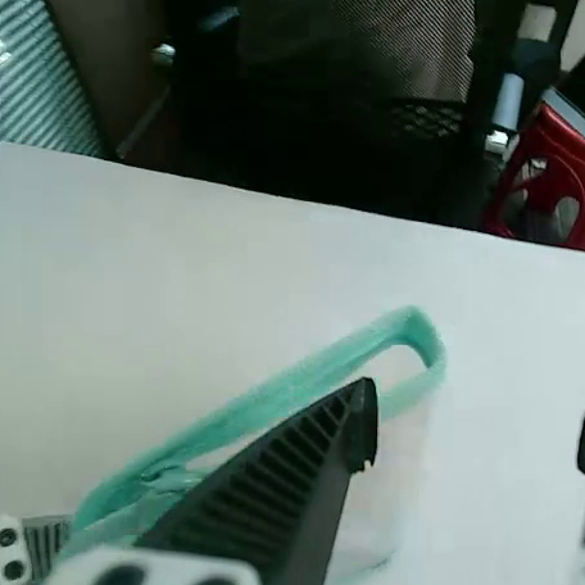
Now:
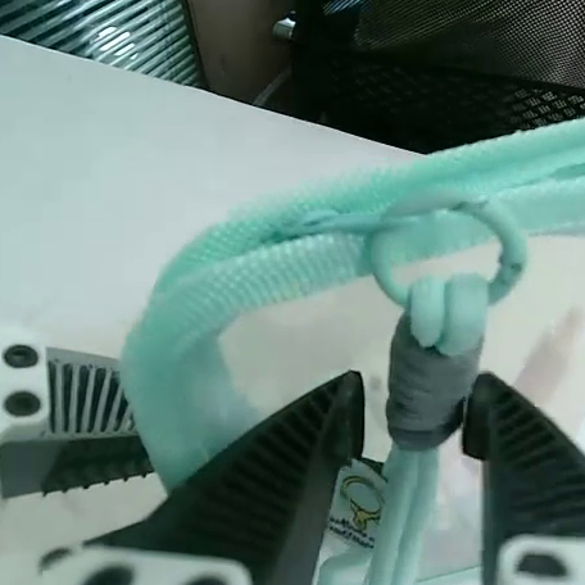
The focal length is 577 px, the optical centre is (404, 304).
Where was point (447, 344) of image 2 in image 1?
hidden
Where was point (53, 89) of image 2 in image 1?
out of view
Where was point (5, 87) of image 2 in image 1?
out of view
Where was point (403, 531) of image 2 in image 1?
hidden
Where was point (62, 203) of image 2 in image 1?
out of view
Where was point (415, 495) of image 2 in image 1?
hidden
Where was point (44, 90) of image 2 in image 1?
out of view
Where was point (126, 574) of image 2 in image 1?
on the gripper
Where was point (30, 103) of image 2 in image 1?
out of view
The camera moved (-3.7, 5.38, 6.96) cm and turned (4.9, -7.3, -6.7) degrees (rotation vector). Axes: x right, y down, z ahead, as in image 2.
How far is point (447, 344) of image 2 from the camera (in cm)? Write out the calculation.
Same point in image 1: hidden, so can't triangulate
Depth by eye ≈ 11.3 cm
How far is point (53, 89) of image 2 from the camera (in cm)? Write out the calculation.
Same point in image 1: out of view, so can't triangulate
Depth by eye ≈ 45.4 cm
